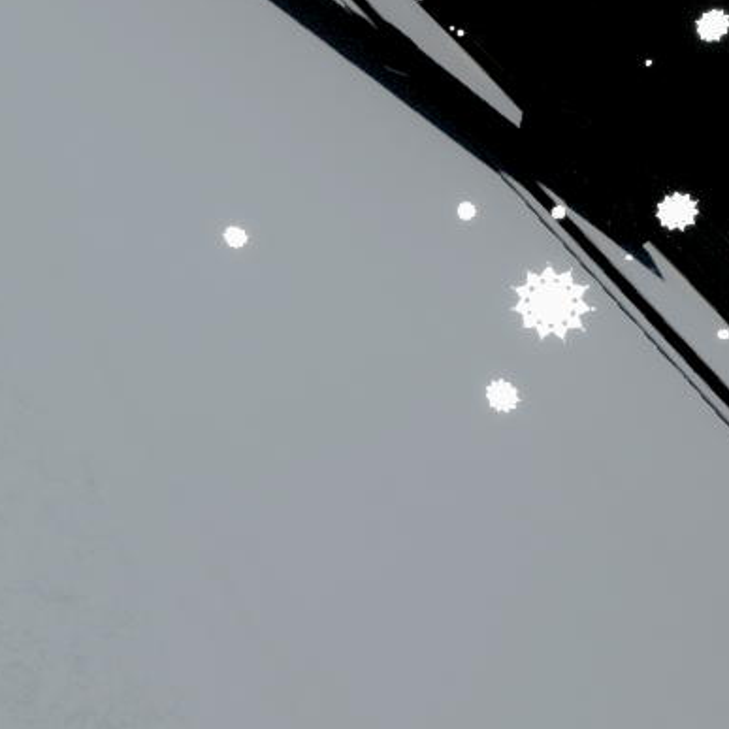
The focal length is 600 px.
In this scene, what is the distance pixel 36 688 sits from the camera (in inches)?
81.2

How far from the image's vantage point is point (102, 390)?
116 inches

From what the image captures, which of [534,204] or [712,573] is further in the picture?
[534,204]

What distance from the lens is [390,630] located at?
125 inches

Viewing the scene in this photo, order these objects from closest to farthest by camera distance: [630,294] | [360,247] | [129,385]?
[129,385], [360,247], [630,294]

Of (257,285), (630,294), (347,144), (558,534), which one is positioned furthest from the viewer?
(630,294)

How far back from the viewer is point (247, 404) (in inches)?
137

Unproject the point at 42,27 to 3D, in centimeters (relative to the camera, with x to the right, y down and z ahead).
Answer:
(-258, -270, 457)

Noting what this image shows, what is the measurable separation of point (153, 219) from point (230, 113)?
212cm

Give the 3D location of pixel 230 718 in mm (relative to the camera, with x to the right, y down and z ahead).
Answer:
(-531, 1382, 2462)

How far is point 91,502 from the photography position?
2593mm

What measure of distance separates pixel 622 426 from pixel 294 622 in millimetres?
4750

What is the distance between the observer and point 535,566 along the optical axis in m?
4.18

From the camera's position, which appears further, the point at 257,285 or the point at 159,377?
the point at 257,285

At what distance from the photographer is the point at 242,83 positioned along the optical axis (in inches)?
241

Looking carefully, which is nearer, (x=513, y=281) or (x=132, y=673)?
(x=132, y=673)

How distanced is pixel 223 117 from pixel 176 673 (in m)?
4.64

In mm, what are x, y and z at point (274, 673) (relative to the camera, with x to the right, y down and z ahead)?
(-392, 1311, 2672)

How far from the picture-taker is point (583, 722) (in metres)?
3.58

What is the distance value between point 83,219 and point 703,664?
17.5 ft

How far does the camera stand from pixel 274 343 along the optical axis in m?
3.95

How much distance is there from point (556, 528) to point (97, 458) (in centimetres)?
330

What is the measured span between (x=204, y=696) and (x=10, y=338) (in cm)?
180
